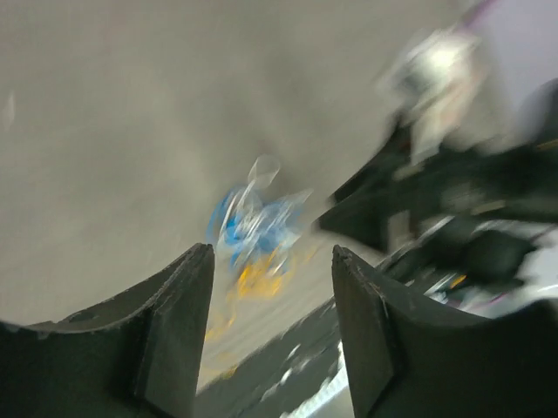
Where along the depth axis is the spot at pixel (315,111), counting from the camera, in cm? Estimated at 47.1 cm.
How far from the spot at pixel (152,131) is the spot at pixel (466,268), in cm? Somewhere around 43.6 cm.
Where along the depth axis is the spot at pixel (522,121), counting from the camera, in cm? It's about 63.2 cm away.
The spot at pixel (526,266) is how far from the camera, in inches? It's 16.0 in away.
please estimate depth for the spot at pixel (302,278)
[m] It's roughly 0.469 m from the lens.
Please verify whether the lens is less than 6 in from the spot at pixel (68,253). No
